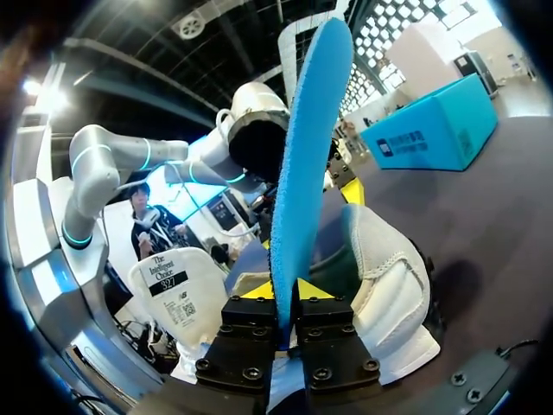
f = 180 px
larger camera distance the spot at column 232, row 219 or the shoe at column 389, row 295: The spot at column 232, row 219.
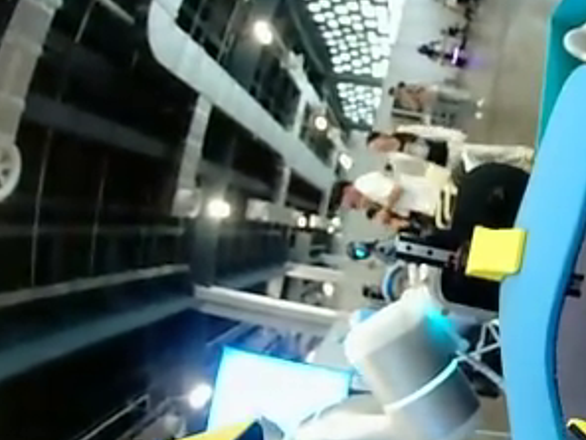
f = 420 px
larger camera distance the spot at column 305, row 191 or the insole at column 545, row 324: The spot at column 305, row 191.
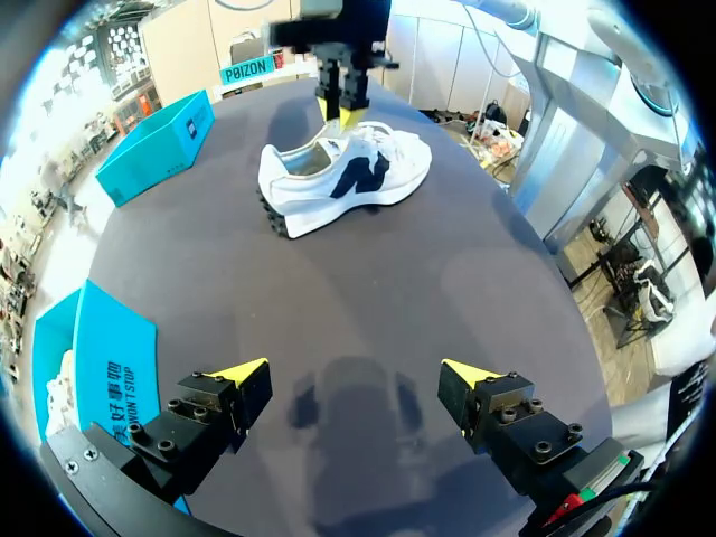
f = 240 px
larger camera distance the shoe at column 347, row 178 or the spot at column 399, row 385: The shoe at column 347, row 178.
